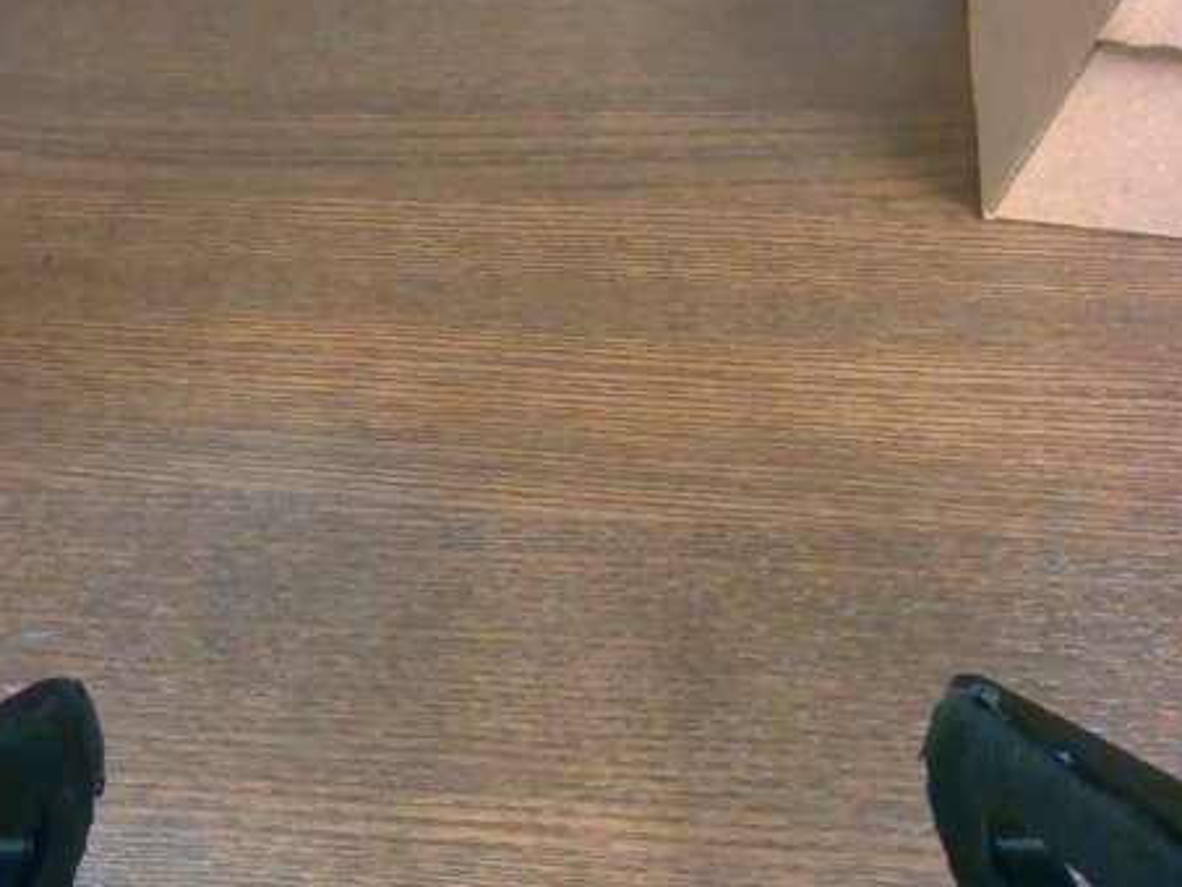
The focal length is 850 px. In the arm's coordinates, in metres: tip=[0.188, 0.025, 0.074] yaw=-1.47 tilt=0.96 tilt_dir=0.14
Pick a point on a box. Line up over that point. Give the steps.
Box: pixel (1162, 53)
Spot straight below the gripper: (544, 790)
Gap right in the image ≈ 0.135 m
Gap up in the image ≈ 0.138 m
Image right, in the arm's axes = (cos(yaw), sin(yaw)) = (cos(-1.47), sin(-1.47)) = (0.101, -0.995)
Image up, in the arm's axes = (-sin(yaw), cos(yaw)) = (0.995, 0.101)
Move = gap right * image right + gap up * image up = 0.135 * (0.101, -0.995) + 0.138 * (0.995, 0.101) = (0.151, -0.120) m
Goal = tip + move = (0.188, 0.025) + (0.151, -0.120) = (0.339, -0.095) m
Length of the move = sqrt(0.151^2 + (-0.120)^2) = 0.193 m
Lined up to begin with (within 0.02 m)? 0.193 >= 0.02, so no
